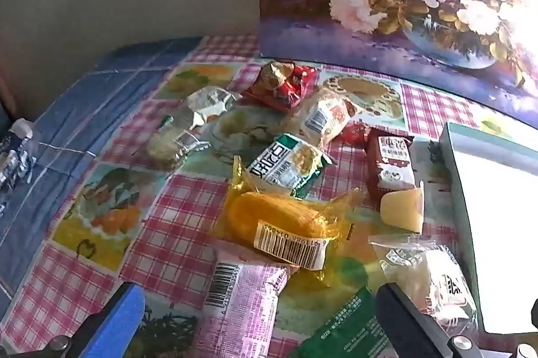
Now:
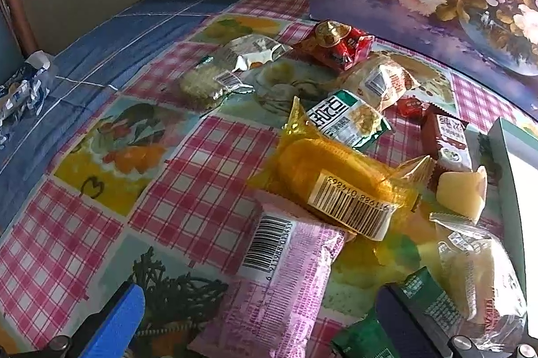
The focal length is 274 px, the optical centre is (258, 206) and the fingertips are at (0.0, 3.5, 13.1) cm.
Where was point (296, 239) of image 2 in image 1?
[243, 279]
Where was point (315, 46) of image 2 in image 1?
[263, 89]
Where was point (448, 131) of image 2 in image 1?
[389, 152]
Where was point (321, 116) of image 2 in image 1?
[265, 164]
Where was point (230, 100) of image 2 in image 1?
[190, 158]
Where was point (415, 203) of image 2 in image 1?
[349, 232]
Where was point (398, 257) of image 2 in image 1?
[345, 278]
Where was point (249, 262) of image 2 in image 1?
[208, 301]
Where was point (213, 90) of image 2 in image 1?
[174, 152]
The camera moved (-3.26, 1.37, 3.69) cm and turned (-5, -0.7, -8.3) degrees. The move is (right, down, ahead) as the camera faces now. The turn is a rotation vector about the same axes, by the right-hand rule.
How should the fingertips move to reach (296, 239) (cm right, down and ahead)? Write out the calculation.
In image 1: (243, 279)
Lens distortion: small
Without the rotation = (243, 279) rotated by (5, 0.7, 8.3) degrees = (238, 251)
Disparity in x = 238 - 296 = -58 px
Pixels from centre = 238 - 258 = -20 px
Depth = (focal length * move right - pixels from centre * move ahead) / disparity = (274 * (-3.26) - (-20) * 3.69) / (-58) = (-893.24 - (-73.8)) / (-58) = -819.44 / (-58) = 14.1 cm
Right of the camera = (x - centre x) * depth / focal length = (296 - 258) * 14.1 / 274 = 2.0 cm
Down from the camera = (y - centre y) * depth / focal length = (239 - 206) * 14.1 / 274 = 1.7 cm
Offset = (right, down, depth) - fingertips = (2.0, 1.7, 14.1) - (0.0, 3.5, 13.1) = (2.0, -1.8, 1.0) cm
Between the fingers? maybe
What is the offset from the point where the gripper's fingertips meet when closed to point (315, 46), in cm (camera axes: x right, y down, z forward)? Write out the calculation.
In image 1: (263, 89)
Lens distortion: too large to triangulate
Depth by eye: about 26.8 cm
Right of the camera: about 6.6 cm
Down from the camera: about -18.3 cm
Offset = (right, down, depth) - fingertips = (6.6, -18.3, 26.8) - (0.0, 3.5, 13.1) = (6.6, -21.8, 13.7) cm
Between the fingers? no
